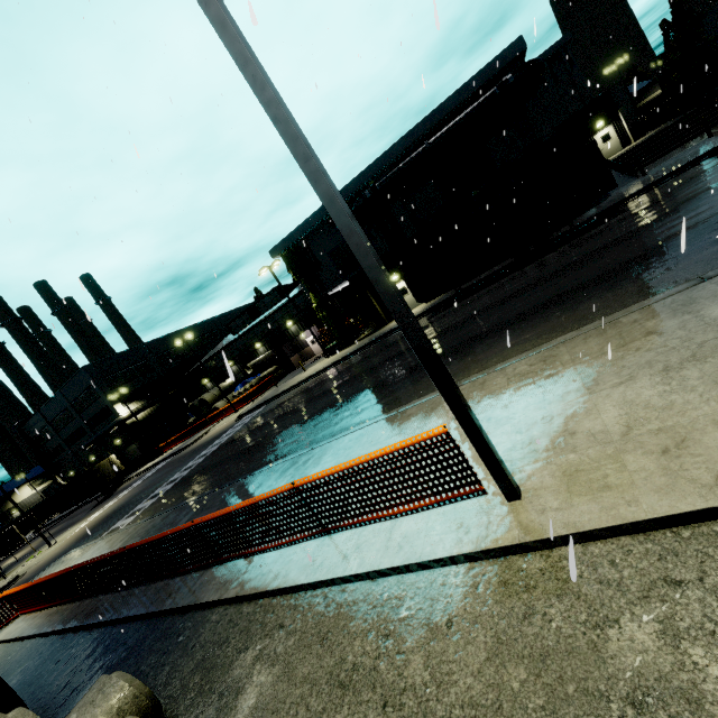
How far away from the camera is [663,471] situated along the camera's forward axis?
3643 mm

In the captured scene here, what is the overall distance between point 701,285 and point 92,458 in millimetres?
67259

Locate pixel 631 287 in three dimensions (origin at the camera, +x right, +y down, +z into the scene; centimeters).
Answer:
(670, -175, 884)

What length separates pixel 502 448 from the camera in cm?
557

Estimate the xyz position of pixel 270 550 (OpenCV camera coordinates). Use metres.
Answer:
(-1.68, 3.65, 6.85)

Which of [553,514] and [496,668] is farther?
[553,514]

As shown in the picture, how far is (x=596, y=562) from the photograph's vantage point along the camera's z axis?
11.1 ft

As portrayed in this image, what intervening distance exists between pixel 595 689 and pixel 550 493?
191cm

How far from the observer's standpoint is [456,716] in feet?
9.64

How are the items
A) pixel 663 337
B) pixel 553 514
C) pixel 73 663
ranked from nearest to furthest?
pixel 553 514, pixel 663 337, pixel 73 663

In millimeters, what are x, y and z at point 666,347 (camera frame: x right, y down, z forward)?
(4661, -178, 5434)

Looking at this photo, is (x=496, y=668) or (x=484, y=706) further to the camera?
(x=496, y=668)

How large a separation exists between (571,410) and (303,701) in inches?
198

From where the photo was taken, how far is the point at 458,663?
3.29m

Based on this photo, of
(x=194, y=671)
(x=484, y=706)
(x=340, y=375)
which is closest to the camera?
(x=484, y=706)

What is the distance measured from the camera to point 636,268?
9.75 m

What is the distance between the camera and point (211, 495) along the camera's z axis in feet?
43.8

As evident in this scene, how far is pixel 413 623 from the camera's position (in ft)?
12.9

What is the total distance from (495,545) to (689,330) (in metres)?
4.57

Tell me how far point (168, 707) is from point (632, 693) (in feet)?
18.7

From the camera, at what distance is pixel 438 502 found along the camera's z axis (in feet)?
16.9

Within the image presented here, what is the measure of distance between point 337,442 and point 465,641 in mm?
7153

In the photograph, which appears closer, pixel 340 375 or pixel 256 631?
pixel 256 631
